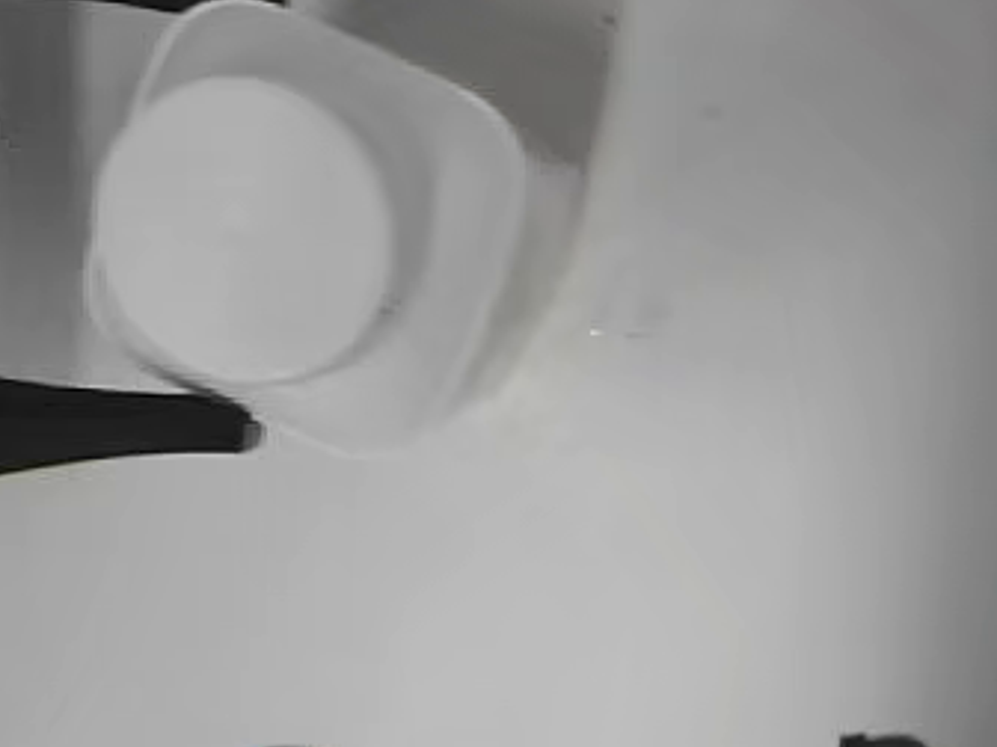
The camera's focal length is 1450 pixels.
Operator: What would you say the width of the bottle at pixel (461, 217) is?
Robot: about 2.2 inches
Operator: Give me the depth of the bottle at pixel (461, 217).
Robot: about 8.0 inches
